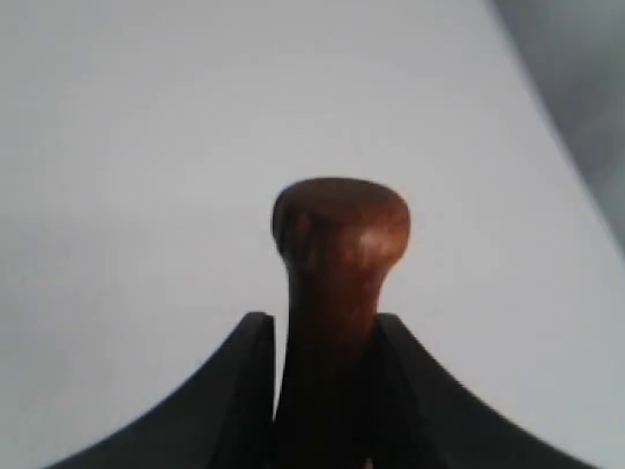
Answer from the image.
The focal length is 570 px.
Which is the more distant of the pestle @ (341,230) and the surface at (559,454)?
The pestle @ (341,230) sits farther back.

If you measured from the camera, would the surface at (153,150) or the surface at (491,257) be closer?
The surface at (153,150) is closer to the camera.

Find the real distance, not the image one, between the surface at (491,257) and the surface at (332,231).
Looks like 39.4 centimetres.

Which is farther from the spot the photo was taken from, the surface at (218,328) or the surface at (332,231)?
That's the surface at (218,328).

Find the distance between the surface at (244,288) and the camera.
It's about 35.3 centimetres away.

